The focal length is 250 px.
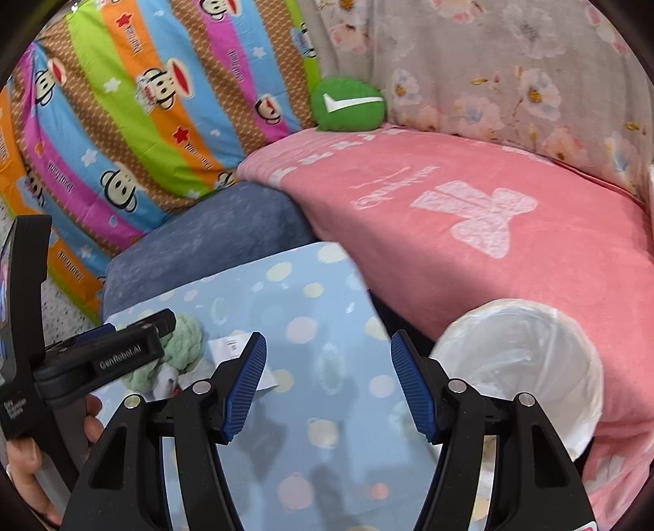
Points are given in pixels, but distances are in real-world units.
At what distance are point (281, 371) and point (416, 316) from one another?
12.13 inches

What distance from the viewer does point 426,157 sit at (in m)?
0.666

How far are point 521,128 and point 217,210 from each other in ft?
3.690

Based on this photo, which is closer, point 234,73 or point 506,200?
point 506,200

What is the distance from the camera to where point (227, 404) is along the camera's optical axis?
65mm

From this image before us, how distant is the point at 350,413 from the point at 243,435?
0.441 feet

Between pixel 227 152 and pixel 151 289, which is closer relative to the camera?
pixel 151 289

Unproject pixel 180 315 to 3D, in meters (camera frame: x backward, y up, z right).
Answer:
(-0.327, -0.061, -0.221)

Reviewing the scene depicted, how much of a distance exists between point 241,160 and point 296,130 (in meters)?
0.302

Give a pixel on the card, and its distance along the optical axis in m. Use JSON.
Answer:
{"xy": [229, 347], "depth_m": 0.331}

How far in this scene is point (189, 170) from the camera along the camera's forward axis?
801mm

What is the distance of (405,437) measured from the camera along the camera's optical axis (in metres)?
0.223

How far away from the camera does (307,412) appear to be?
10.52 inches

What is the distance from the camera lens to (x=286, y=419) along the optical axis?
26.3cm

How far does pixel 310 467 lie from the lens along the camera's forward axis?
0.215 meters

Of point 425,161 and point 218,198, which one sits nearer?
point 425,161

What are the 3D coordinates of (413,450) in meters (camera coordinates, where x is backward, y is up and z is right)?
(-0.209, -0.185, 0.089)

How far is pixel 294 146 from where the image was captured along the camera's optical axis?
0.950 m

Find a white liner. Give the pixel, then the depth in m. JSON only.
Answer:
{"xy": [519, 358], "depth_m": 0.310}
